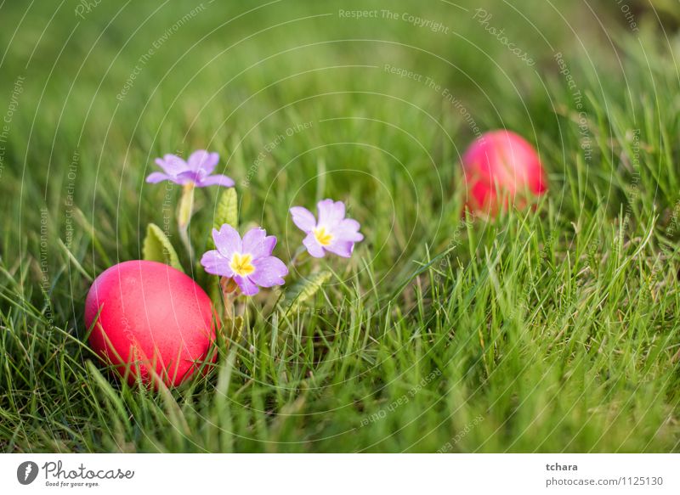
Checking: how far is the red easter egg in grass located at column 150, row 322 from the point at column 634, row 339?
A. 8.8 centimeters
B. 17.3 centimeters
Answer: B. 17.3 centimeters
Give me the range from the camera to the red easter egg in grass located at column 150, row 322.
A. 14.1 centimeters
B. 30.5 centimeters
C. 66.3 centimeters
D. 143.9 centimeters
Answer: B. 30.5 centimeters
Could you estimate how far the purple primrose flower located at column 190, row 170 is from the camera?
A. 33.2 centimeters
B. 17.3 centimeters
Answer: A. 33.2 centimeters
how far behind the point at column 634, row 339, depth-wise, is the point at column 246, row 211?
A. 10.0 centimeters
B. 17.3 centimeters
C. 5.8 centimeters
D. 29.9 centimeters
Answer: C. 5.8 centimeters
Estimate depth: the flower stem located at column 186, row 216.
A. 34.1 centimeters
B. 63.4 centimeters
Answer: A. 34.1 centimeters
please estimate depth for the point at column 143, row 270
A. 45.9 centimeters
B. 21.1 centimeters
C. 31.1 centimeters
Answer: C. 31.1 centimeters
